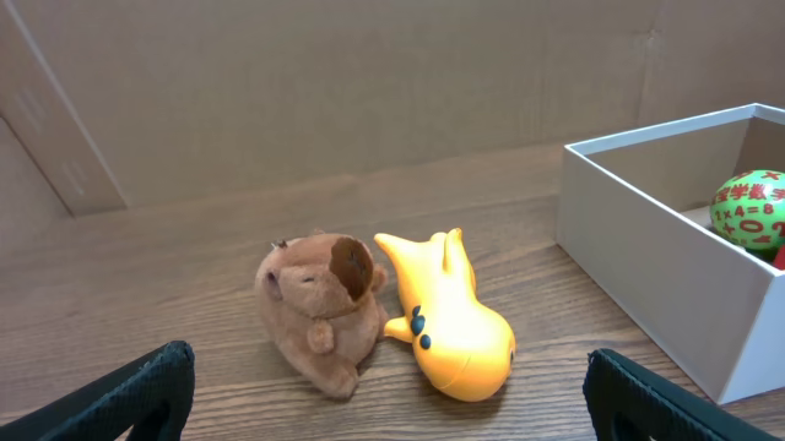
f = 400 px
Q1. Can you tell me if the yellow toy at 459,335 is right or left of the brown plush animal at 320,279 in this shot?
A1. Right.

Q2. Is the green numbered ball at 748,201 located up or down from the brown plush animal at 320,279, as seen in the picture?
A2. Up.

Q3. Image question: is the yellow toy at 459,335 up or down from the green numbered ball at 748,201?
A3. Down.

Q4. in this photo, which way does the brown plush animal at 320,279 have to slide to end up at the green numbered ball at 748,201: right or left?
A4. Right.

